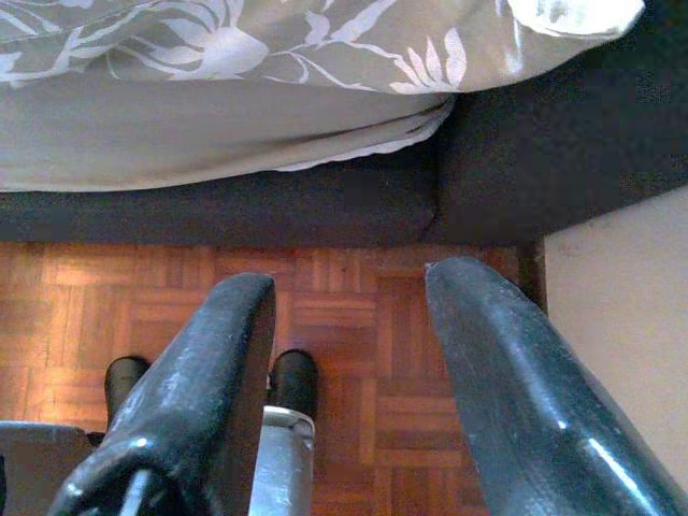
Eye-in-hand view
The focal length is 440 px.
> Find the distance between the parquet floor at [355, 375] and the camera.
Seen from the camera, the parquet floor at [355, 375] lies at a depth of 67.4 cm.
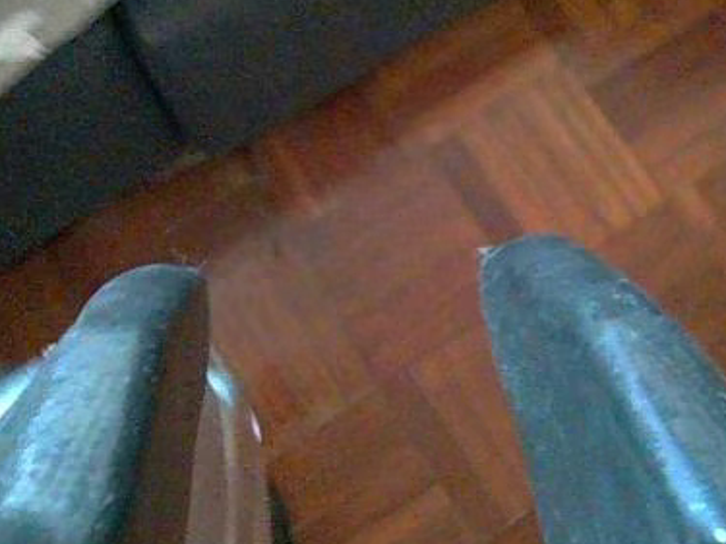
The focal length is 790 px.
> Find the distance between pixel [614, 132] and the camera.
Seen from the camera, pixel [614, 132] lies at a depth of 65.2 cm.
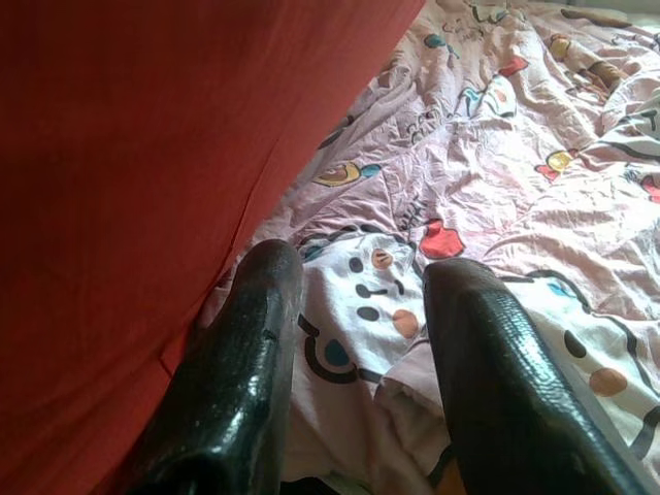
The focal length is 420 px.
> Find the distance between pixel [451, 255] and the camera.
Seen from the camera, pixel [451, 255] lies at a depth of 49.1 cm.
